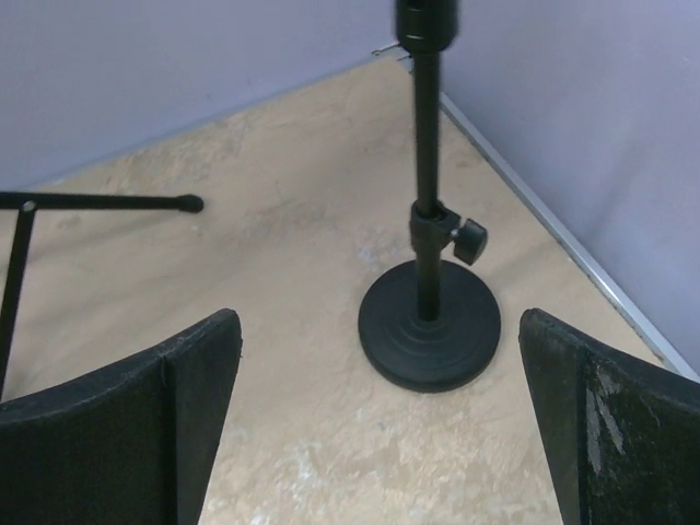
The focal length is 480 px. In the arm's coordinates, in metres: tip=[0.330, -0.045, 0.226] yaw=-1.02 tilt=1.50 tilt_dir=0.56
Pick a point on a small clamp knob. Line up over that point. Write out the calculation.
Small clamp knob: pixel (470, 235)
Going straight down, the gripper lands at: (417, 468)
Error right in the picture ~ 0.039 m
Error up in the picture ~ 0.082 m
Picture right, in the arm's axes = (cos(yaw), sin(yaw)) = (cos(-1.02), sin(-1.02)) = (0.523, -0.852)
Picture up, in the arm's axes = (-sin(yaw), cos(yaw)) = (0.852, 0.523)
Move = error right * picture right + error up * picture up = 0.039 * (0.523, -0.852) + 0.082 * (0.852, 0.523) = (0.090, 0.010) m
New position = tip + move = (0.330, -0.045) + (0.090, 0.010) = (0.420, -0.035) m
Distance to move = sqrt(0.090**2 + 0.010**2) = 0.091 m
Lined up before moving (within 0.02 m)? 0.091 >= 0.02, so no
